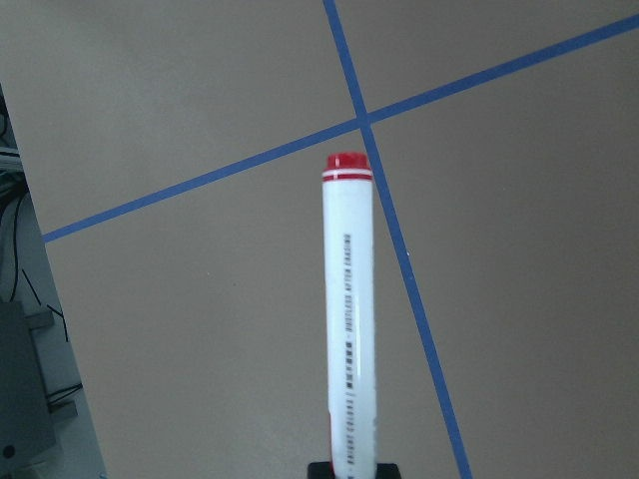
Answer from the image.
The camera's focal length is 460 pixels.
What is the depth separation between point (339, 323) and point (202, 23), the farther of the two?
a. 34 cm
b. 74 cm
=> a
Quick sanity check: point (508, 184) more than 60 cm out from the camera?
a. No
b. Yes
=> a
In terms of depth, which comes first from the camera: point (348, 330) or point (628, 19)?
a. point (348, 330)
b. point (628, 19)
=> a
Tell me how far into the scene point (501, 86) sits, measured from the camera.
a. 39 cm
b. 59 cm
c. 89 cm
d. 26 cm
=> a
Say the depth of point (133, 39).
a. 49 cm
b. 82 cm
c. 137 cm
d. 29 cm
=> a
